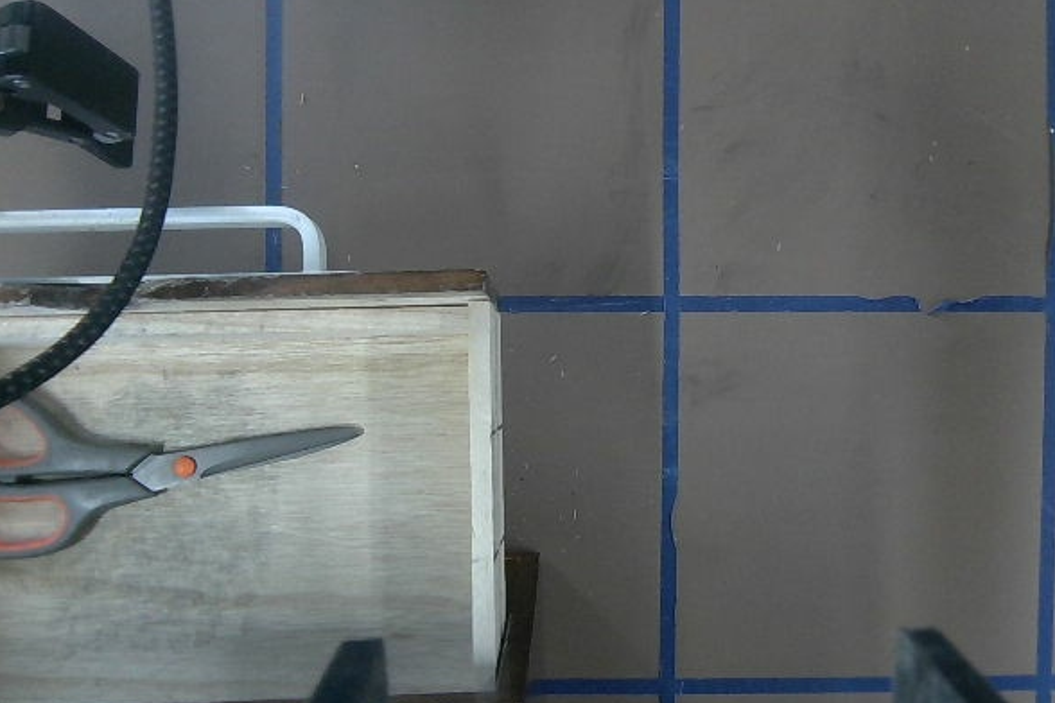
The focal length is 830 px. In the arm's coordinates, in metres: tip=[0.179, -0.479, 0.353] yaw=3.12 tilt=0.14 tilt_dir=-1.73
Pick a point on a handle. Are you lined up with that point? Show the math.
Handle: at (40, 517)
Going straight down, the gripper lands at: (587, 471)
Error right in the image ≈ -0.253 m
Error up in the image ≈ -0.003 m
Image right, in the arm's axes = (cos(yaw), sin(yaw)) = (cos(3.12), sin(3.12)) = (-1.000, 0.022)
Image up, in the arm's axes = (-sin(yaw), cos(yaw)) = (-0.022, -1.000)
Move = error right × image right + error up × image up = -0.253 × (-1.000, 0.022) + (-0.003) × (-0.022, -1.000) = (0.253, -0.003) m
Goal = tip + move = (0.179, -0.479) + (0.253, -0.003) = (0.432, -0.482) m
Length of the move = √(0.253² + (-0.003)²) = 0.253 m
Lined up (within 0.02 m)? 0.253 ≥ 0.02, so no
